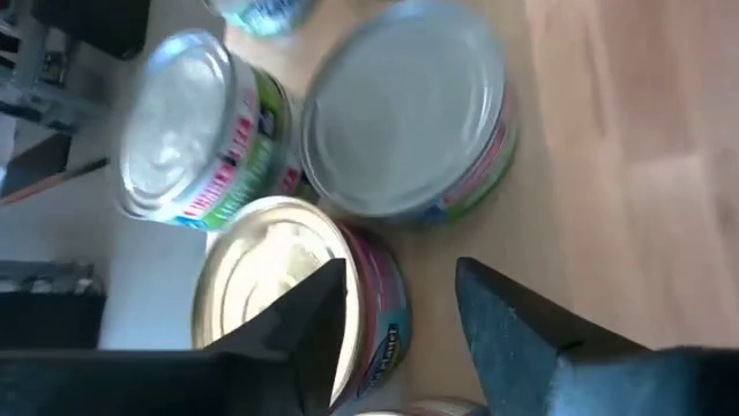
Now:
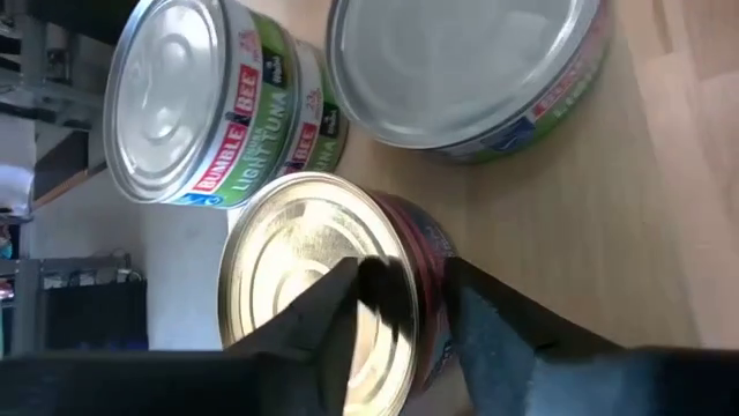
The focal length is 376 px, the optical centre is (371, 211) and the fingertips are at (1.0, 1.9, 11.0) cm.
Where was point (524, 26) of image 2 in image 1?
[457, 119]
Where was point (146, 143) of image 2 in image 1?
[148, 168]
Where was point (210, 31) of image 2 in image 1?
[218, 83]
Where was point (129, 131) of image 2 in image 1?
[135, 155]
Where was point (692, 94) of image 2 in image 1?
[620, 175]
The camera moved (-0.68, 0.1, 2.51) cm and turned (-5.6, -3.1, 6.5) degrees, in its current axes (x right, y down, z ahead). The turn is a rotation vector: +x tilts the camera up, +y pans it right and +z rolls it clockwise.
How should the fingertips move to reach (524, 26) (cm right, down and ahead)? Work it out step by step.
In image 1: (457, 119)
Lens distortion: small
Without the rotation = (457, 119) rotated by (5.6, 3.1, -6.5) degrees = (468, 67)
Shift in x = 468 - 524 = -56 px
Pixels from centre = 468 - 371 = 97 px
Depth = (focal length * move right - pixels from centre * move ahead) / shift = (376 * (-0.68) - 97 * 2.51) / (-56) = (-255.68 - 243.47) / (-56) = -499.15 / (-56) = 8.9 cm
Right of the camera = (x - centre x) * depth / focal length = (524 - 371) * 8.9 / 376 = 3.6 cm
Down from the camera = (y - centre y) * depth / focal length = (26 - 211) * 8.9 / 376 = -4.4 cm
From the fingertips = (right, down, depth) - fingertips = (3.6, -4.4, 8.9) - (1.0, 1.9, 11.0) = (2.6, -6.3, -2.1) cm
Would closing now pinch that exact spot? no
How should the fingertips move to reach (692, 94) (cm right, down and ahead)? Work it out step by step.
In image 1: (620, 175)
Lens distortion: small
Without the rotation = (620, 175) rotated by (5.6, 3.1, -6.5) degrees = (647, 104)
Shift in x = 647 - 692 = -45 px
Pixels from centre = 647 - 371 = 276 px
Depth = (focal length * move right - pixels from centre * move ahead) / shift = (376 * (-0.68) - 276 * 2.51) / (-45) = (-255.68 - 692.76) / (-45) = -948.44 / (-45) = 21.1 cm
Right of the camera ≈ 18.3 cm
Down from the camera ≈ -6.7 cm
From the fingertips = (right, down, depth) - fingertips = (18.3, -6.7, 21.1) - (1.0, 1.9, 11.0) = (17.3, -8.6, 10.1) cm
Would closing now pinch that exact spot? no
